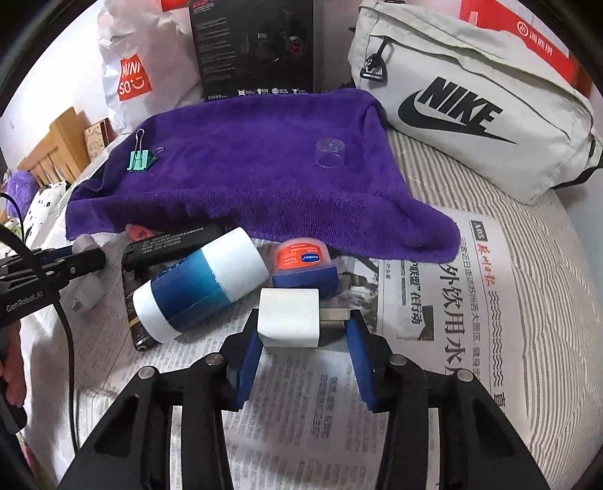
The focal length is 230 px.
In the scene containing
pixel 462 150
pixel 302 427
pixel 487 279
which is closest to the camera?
pixel 302 427

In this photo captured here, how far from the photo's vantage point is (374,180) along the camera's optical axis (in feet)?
0.541

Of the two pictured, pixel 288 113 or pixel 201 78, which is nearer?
pixel 288 113

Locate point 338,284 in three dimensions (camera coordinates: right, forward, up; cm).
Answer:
(2.0, 14.0, -1.7)

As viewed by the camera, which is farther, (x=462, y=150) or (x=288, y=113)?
(x=288, y=113)

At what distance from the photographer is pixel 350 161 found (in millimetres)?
204

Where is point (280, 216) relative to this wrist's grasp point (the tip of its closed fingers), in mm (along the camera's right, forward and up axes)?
(-17, 10, 61)

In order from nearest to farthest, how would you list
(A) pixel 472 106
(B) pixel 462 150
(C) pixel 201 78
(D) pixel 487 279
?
(D) pixel 487 279 < (A) pixel 472 106 < (B) pixel 462 150 < (C) pixel 201 78

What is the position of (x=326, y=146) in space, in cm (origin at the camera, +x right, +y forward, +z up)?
(1.8, 19.1, 9.9)

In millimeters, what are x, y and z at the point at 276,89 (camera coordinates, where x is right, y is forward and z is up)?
(-51, 317, 283)

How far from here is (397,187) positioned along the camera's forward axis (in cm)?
13.3

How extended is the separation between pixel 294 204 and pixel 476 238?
5.65 inches

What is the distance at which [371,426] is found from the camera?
8.9 centimetres

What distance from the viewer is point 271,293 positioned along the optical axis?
0.359 feet

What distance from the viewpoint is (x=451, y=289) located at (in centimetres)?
13.1

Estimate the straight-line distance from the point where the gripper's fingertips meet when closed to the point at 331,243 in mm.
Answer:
50

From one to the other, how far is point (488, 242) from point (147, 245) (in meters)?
0.256

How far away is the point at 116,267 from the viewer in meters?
0.150

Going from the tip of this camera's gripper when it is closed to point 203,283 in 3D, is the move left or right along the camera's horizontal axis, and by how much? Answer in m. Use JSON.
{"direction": "left", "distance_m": 0.052}

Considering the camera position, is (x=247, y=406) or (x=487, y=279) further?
(x=487, y=279)

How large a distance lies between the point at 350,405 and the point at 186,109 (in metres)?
0.389

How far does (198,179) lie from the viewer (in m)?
0.198

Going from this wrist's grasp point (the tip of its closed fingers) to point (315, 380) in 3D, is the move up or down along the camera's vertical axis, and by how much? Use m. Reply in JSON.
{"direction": "down", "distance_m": 0.027}

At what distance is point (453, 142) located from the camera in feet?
0.669

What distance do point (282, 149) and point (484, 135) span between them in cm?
22.5

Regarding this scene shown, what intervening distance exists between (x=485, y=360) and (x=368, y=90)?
0.306 metres

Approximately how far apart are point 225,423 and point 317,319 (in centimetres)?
7.4
